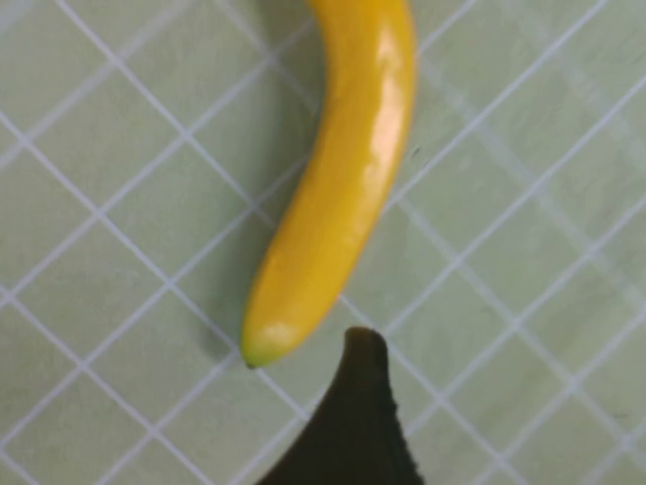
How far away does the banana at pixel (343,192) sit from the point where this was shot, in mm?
About 226 mm from the camera.
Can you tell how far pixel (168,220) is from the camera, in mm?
I'd estimate 257 mm.
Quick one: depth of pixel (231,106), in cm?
It's about 25.8 cm away.
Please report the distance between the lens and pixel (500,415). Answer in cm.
The camera is 28.0 cm from pixel (500,415).
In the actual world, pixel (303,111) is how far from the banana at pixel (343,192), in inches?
It's about 2.2 in.
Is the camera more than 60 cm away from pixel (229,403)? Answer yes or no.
no
